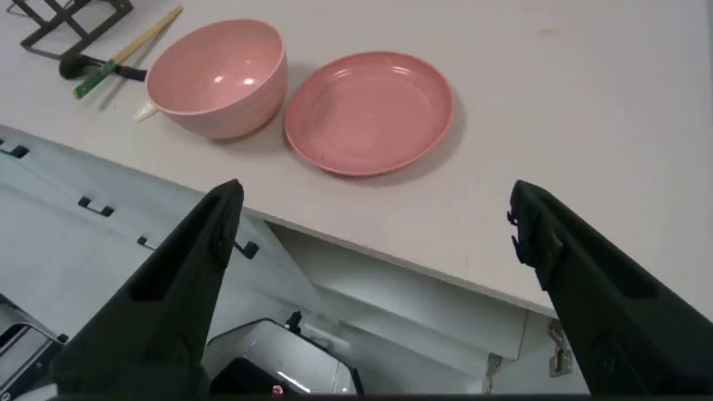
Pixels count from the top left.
Seen from the wrist camera, is moving the pink plate @ <370, 110> toward the pale pink bowl @ <216, 78> a move to the right or to the left? -> left
Is the gripper opening of 30 cm wide enough to fit around the pink plate @ <370, 110>? Yes or no? -> yes
Is the pale pink bowl @ <216, 78> narrower than 7 cm or not? Yes or no? -> no
